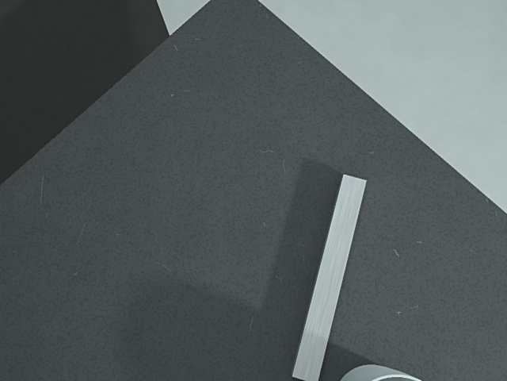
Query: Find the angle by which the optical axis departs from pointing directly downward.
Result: approx. 14°
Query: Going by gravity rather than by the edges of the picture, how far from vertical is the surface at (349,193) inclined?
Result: approx. 90°
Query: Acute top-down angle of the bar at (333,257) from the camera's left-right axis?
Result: approx. 74°
